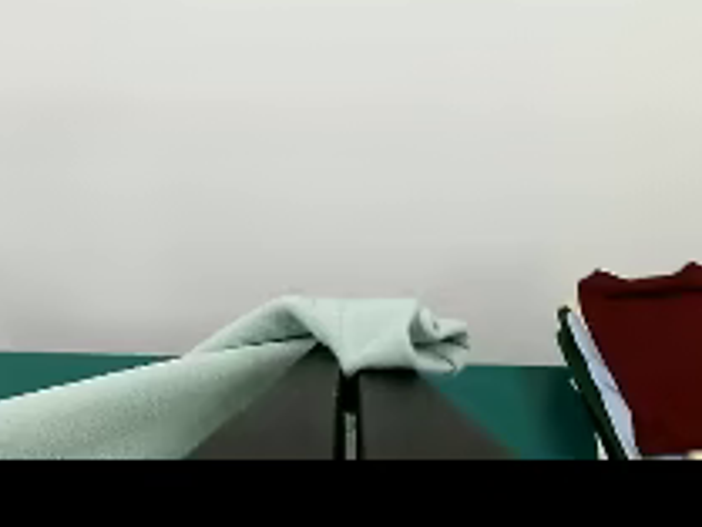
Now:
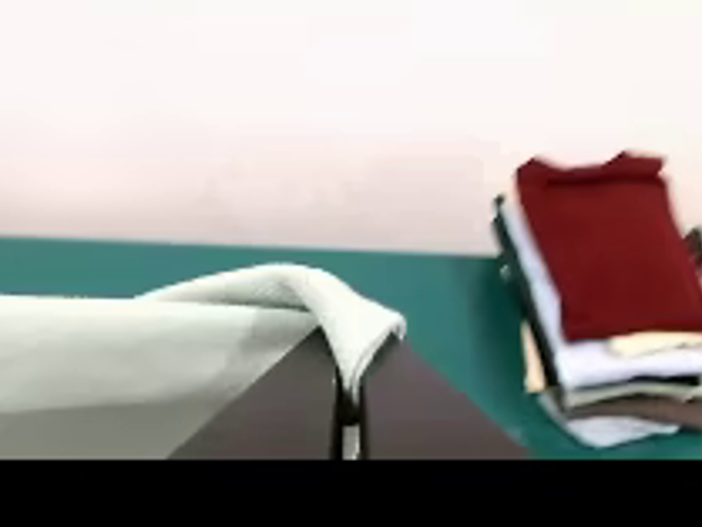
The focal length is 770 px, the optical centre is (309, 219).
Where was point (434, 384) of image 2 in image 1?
on the gripper
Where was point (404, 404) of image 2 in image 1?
on the gripper
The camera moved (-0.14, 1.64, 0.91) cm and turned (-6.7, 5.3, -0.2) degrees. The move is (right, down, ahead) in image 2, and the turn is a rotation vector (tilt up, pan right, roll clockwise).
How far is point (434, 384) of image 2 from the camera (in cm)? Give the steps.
Same point in image 1: it moves with the camera, so can't triangulate
Depth ≈ 13.1 cm
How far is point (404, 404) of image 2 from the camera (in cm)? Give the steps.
Same point in image 1: it moves with the camera, so can't triangulate
Depth ≈ 12.3 cm
